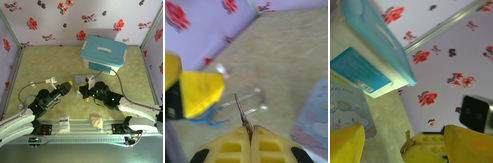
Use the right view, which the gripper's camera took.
Is the blue cartoon tin at (331, 108) on the gripper's right or left side?
left
What's the distance from my viewpoint to the blue cartoon tin at (331, 108), in centimetres? A rough figure will do. Spell it out.
twenty-five centimetres
